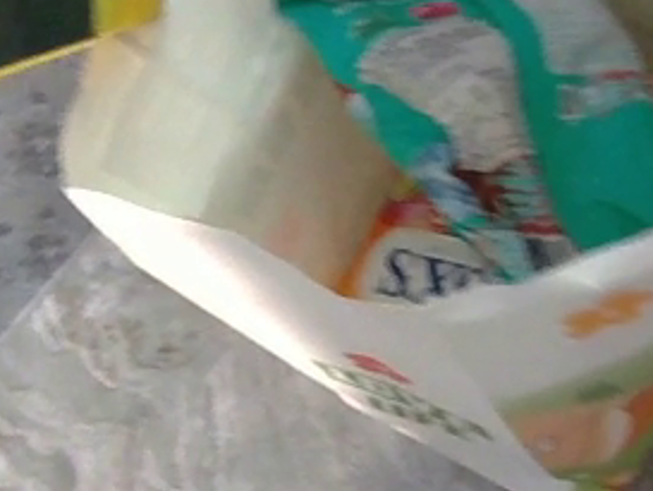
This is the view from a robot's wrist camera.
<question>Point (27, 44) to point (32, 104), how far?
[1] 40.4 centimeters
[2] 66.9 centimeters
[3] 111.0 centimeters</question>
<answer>1</answer>
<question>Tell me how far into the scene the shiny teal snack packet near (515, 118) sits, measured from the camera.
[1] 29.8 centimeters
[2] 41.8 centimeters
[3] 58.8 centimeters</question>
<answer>1</answer>
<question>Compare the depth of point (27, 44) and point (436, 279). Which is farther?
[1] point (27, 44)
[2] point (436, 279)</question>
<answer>2</answer>
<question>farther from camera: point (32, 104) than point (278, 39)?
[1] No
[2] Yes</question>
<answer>2</answer>
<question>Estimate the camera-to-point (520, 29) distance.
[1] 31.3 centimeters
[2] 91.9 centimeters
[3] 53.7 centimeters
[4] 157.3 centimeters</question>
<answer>1</answer>
